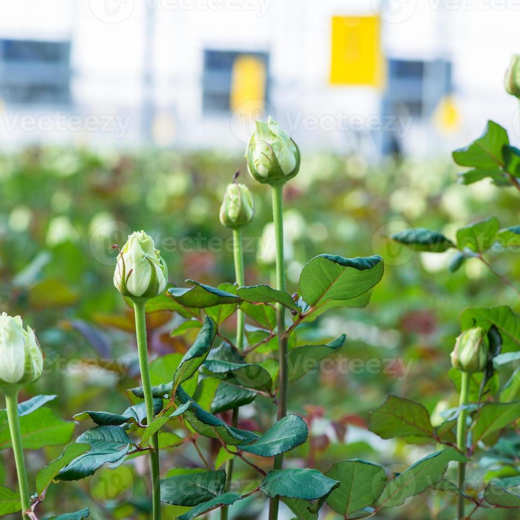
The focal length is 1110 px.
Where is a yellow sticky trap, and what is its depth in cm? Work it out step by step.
Location: (357, 51)
Opposite edges: (354, 16), (358, 84)
Apparent span = √((358 − 354)² + (84 − 16)²) = 68 px
True span ≈ 23.9 cm
Depth = focal length × true span / apparent span = 1110 × 23.9 / 68 = 390.1 cm
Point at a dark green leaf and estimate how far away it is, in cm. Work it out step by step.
Location: (418, 478)
Opposite edges: (378, 504), (458, 451)
Apparent span = √((458 − 378)² + (504 − 451)²) = 96 px
True span ≈ 7.4 cm
Depth = focal length × true span / apparent span = 1110 × 7.4 / 96 = 85.6 cm
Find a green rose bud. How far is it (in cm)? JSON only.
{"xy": [7, 354], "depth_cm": 79.3}
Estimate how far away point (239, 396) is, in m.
0.896
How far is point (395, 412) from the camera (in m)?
0.935
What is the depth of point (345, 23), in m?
3.837
